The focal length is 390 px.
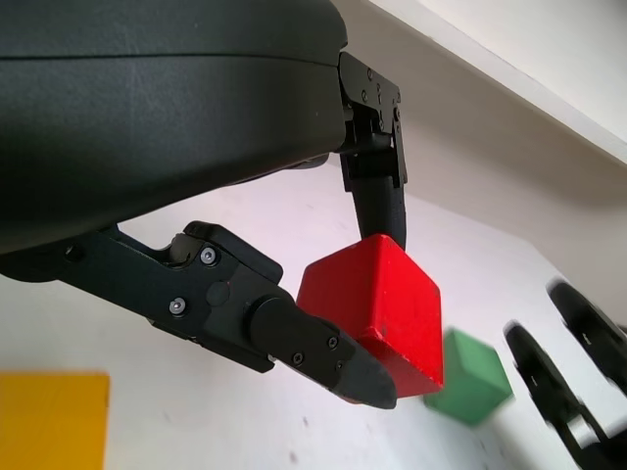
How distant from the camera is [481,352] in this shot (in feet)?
0.919
